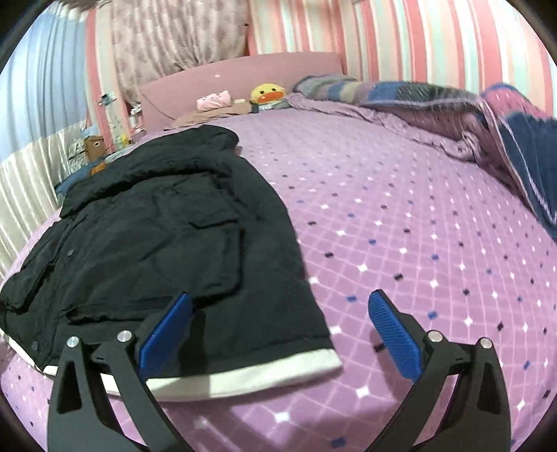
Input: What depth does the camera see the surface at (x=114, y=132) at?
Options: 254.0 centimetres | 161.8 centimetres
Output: 161.8 centimetres
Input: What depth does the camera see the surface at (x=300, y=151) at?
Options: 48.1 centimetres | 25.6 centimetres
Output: 48.1 centimetres
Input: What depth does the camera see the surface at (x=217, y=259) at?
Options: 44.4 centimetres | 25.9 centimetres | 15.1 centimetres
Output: 15.1 centimetres
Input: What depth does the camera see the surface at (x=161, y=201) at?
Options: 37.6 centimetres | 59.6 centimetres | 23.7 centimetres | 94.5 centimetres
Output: 23.7 centimetres
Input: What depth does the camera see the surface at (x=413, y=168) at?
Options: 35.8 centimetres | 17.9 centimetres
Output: 35.8 centimetres
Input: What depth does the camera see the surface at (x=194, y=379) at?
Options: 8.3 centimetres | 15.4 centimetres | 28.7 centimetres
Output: 8.3 centimetres
